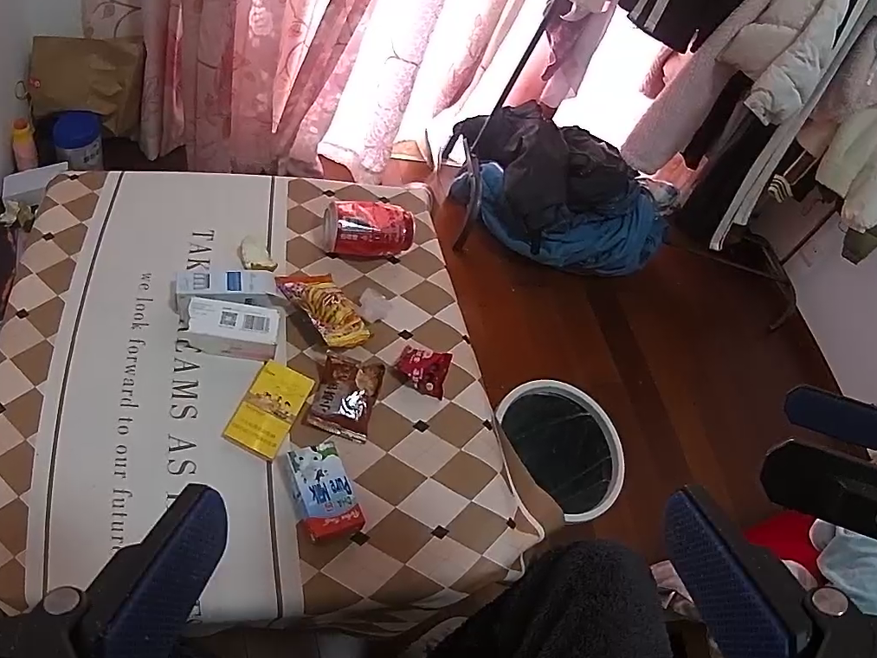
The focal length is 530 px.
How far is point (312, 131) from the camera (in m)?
1.06
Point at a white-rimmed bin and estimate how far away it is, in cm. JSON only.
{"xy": [559, 460], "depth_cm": 84.0}
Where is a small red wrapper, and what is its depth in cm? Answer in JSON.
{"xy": [423, 370], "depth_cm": 51.7}
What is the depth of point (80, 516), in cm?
32.4
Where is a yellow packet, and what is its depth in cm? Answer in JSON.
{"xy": [268, 409], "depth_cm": 43.8}
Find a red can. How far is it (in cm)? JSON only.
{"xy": [370, 229], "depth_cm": 56.7}
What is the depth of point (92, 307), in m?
0.42
